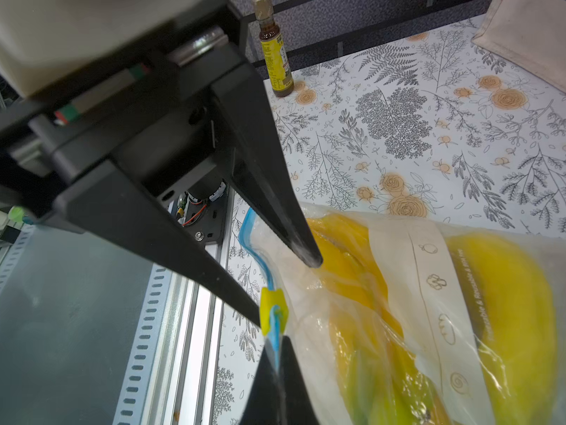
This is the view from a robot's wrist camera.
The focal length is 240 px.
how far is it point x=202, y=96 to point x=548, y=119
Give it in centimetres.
about 45.9 centimetres
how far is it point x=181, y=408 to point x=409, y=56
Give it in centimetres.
about 62.1 centimetres
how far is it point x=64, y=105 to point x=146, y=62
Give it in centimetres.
about 2.6 centimetres
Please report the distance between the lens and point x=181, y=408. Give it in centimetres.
about 26.7 centimetres
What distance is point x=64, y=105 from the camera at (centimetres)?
about 6.5 centimetres
